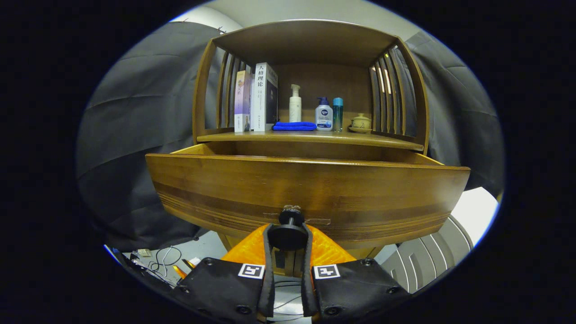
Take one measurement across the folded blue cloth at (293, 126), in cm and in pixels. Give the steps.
Physical size ≈ 13.3 cm
Edges: (273, 126), (316, 126)
Size in the image = 316 - 273 = 43 px
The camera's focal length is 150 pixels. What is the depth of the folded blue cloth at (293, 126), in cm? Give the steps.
Depth = focal length × physical size / size in the image = 150 × 13.3 / 43 = 46.4 cm
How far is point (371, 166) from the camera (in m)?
0.136
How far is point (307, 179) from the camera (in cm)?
14.7
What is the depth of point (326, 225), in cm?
16.3
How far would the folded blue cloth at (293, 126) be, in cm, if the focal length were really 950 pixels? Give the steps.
Depth = focal length × physical size / size in the image = 950 × 13.3 / 43 = 293.8 cm
